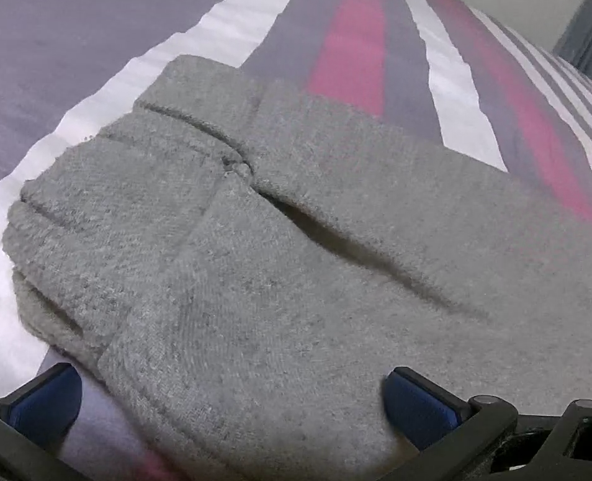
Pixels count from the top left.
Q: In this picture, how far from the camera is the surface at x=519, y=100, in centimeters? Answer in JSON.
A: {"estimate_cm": 46.1}
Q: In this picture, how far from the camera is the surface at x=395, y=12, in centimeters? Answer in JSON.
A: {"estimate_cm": 55.5}
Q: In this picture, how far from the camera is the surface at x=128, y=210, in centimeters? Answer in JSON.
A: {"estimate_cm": 11.8}
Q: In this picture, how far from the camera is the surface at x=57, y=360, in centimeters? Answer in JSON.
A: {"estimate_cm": 12.2}
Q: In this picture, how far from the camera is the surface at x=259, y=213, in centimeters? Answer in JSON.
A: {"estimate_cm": 14.1}
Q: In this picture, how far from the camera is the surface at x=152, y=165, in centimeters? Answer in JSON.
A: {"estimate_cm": 13.6}
